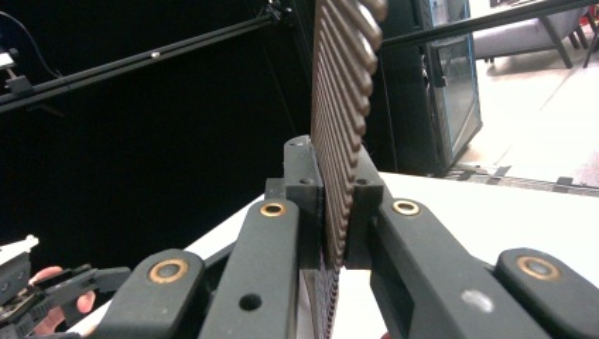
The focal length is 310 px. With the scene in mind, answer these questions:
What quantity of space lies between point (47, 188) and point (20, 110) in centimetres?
24.5

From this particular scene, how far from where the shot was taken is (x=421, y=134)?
58.29 inches

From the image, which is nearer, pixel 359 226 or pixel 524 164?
pixel 359 226

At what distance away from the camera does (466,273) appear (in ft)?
0.183

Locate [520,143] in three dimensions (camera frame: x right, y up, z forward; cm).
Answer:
(128.0, 14.8, 176.2)

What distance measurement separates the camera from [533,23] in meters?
2.437

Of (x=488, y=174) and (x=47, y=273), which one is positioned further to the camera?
(x=488, y=174)

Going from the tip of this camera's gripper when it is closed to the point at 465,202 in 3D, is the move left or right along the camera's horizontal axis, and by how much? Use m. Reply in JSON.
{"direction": "right", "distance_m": 0.217}

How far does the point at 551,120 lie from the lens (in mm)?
1873

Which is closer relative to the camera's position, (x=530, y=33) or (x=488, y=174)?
(x=488, y=174)

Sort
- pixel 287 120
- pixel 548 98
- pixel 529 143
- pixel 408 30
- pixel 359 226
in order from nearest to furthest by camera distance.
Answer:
1. pixel 359 226
2. pixel 408 30
3. pixel 287 120
4. pixel 529 143
5. pixel 548 98

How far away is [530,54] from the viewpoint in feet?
10.407

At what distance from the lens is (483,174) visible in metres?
1.594

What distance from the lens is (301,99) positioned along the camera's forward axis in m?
1.440

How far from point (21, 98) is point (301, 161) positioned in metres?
1.055

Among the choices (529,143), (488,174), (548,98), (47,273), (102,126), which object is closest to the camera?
(47,273)

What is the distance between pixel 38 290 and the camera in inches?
12.22

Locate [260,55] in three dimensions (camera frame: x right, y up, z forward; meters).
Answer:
(-0.164, 0.482, 1.305)

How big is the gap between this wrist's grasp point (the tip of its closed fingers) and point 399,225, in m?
0.045

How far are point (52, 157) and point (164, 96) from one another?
1.297ft

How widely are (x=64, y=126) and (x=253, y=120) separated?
0.667 meters

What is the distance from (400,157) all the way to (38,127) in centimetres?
146.7

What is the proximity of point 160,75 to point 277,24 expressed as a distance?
0.523 m

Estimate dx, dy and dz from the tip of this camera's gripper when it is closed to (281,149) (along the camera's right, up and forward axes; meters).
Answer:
(-0.090, 0.101, 1.338)

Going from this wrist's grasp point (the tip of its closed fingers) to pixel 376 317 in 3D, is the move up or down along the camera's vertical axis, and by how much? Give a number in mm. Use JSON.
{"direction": "down", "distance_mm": 135}

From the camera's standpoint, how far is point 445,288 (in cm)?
5.2

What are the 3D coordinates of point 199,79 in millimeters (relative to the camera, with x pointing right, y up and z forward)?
(-378, 340, 1167)
